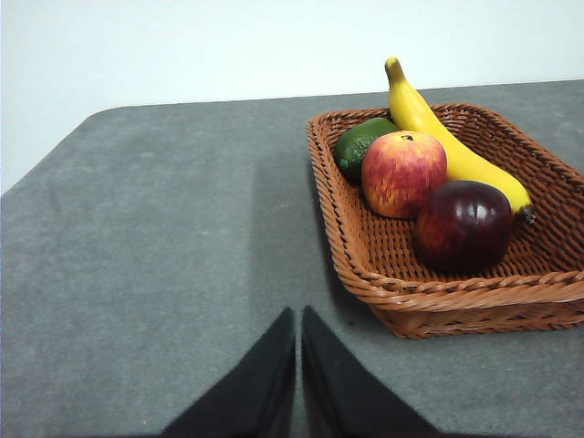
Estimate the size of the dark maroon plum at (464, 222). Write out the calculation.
True size ≈ 6.2 cm
Opposite edges: (464, 180), (464, 271)
Size in the image = 271 − 180 = 91 px
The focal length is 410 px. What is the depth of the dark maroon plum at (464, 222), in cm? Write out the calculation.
Depth = focal length × true size ÷ size in the image = 410 × 6.2 ÷ 91 = 27.9 cm
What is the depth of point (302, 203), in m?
0.403
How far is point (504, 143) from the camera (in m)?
0.389
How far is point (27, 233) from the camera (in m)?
0.374
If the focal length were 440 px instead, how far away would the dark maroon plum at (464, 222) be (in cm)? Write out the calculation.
Depth = focal length × true size ÷ size in the image = 440 × 6.2 ÷ 91 = 30.0 cm
